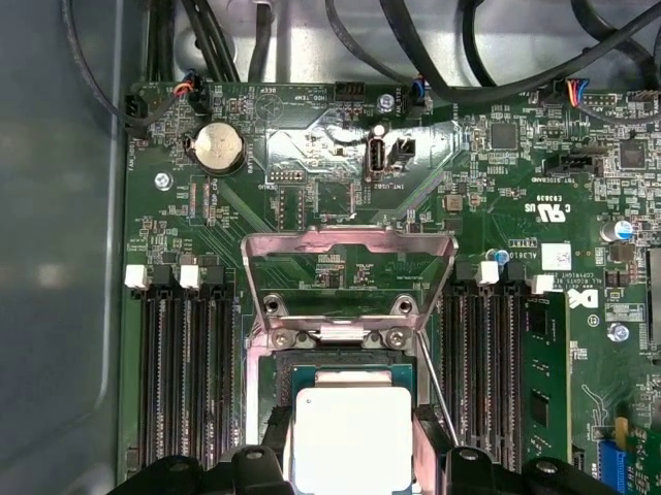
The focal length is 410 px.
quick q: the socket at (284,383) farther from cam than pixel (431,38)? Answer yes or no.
No
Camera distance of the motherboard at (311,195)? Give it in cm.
17.5 cm
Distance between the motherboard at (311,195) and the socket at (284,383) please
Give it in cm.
7.8 cm
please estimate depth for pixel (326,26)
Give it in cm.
19.3 cm
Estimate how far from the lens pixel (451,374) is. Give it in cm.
17.0 cm
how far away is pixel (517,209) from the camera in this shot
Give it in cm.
17.7 cm
